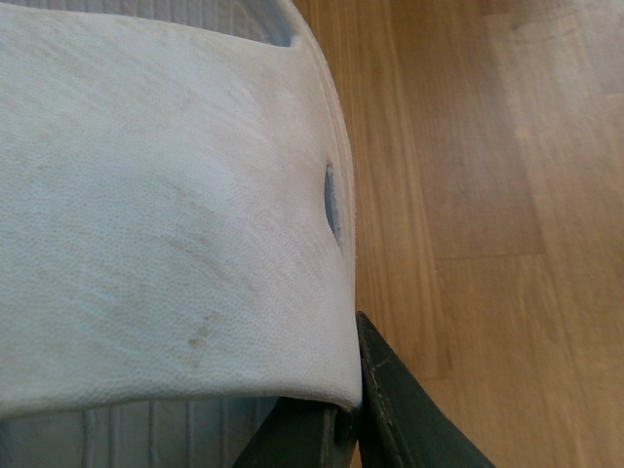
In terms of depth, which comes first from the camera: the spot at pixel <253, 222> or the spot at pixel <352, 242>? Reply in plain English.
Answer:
Between the spot at pixel <352, 242> and the spot at pixel <253, 222>, the nearer to the camera turns out to be the spot at pixel <253, 222>.
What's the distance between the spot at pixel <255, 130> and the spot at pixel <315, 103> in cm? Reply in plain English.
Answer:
The 3D distance between the spot at pixel <255, 130> and the spot at pixel <315, 103> comes to 2.5 cm.
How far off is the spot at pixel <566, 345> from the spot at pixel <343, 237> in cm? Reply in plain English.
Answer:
From the spot at pixel <343, 237> to the spot at pixel <566, 345> it is 21.6 cm.
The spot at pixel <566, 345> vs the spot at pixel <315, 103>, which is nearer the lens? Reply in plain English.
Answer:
Depth-wise, of the spot at pixel <566, 345> and the spot at pixel <315, 103>, the nearer is the spot at pixel <315, 103>.
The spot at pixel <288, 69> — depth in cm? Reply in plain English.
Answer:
The camera is separated from the spot at pixel <288, 69> by 8.6 cm.
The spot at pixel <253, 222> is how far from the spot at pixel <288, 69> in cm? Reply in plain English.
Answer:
The straight-line distance between the spot at pixel <288, 69> and the spot at pixel <253, 222> is 4.2 cm.
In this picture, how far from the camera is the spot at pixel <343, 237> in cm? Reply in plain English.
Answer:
The spot at pixel <343, 237> has a depth from the camera of 8.4 cm.
